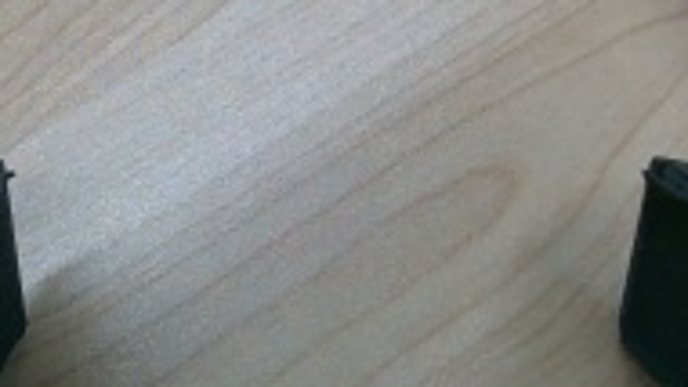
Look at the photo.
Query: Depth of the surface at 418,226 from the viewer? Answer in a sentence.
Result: It's about 109 mm away.
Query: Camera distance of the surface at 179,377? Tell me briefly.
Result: Around 96 mm.
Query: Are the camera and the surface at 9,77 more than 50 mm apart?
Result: Yes
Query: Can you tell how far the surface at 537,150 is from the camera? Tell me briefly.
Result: About 116 mm from the camera.
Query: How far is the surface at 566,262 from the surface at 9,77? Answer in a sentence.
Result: They're about 84 mm apart.
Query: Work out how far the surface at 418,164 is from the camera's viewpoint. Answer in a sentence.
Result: The depth is 113 mm.
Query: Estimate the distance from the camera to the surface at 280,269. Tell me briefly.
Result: 104 mm, roughly.
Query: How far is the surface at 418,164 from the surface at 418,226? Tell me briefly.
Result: Roughly 10 mm.
